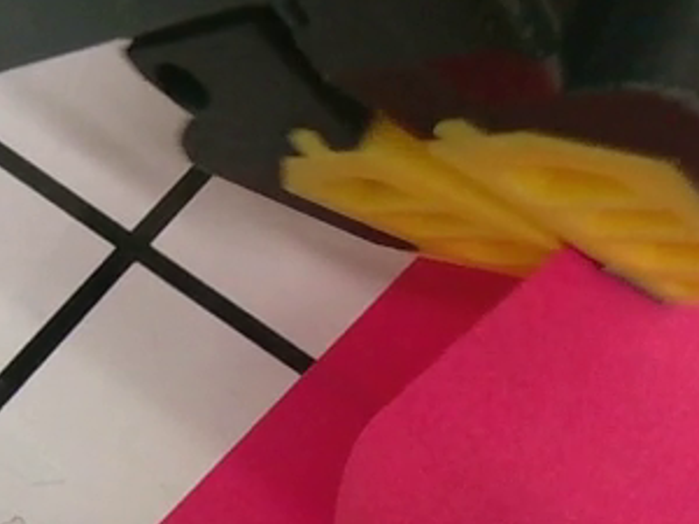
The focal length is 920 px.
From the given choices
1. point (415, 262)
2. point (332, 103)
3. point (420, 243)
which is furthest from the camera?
point (415, 262)

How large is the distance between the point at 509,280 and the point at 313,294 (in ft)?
0.12

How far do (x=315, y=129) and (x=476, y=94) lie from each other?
24 millimetres

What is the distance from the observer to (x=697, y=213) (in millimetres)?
85

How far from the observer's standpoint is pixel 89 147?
0.536 feet

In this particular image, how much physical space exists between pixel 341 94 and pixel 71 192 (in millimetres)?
84

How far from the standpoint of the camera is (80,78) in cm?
17.0

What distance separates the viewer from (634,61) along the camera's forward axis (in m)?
0.07

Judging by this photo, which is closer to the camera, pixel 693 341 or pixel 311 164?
pixel 311 164

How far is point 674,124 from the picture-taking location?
0.229ft

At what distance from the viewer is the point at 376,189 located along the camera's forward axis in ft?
0.35

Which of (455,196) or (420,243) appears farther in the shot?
(420,243)

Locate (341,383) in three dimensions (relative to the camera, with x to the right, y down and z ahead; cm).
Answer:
(-0.1, 2.0, 15.2)

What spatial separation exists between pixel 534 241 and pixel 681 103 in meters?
0.05

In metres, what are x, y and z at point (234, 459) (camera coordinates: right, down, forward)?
(-0.018, 0.031, 0.142)

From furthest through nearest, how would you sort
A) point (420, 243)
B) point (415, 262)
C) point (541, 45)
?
1. point (415, 262)
2. point (420, 243)
3. point (541, 45)

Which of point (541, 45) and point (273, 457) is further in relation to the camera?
point (273, 457)

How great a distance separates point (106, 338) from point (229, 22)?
0.08 meters

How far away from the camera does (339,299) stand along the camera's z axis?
16.1cm

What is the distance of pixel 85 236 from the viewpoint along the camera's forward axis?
0.15 m

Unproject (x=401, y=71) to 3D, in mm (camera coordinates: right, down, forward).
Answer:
(4, -14, 72)

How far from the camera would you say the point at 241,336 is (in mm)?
153
